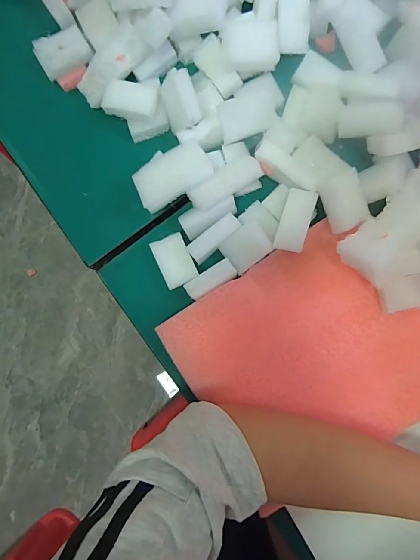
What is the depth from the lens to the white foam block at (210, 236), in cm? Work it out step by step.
Opposite edges: (191, 257), (236, 218)
Physical size across the view ≈ 5.1 cm
Size in pixels = √((236 - 191)² + (257 - 218)²) = 60 px
Focal length ≈ 340 px
Depth = focal length × physical size / size in pixels = 340 × 5.1 / 60 = 28.9 cm
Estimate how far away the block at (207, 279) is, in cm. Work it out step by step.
Opposite edges: (187, 293), (233, 266)
Physical size across the view ≈ 4.4 cm
Size in pixels = √((233 - 187)² + (293 - 266)²) = 53 px
Depth = focal length × physical size / size in pixels = 340 × 4.4 / 53 = 28.2 cm
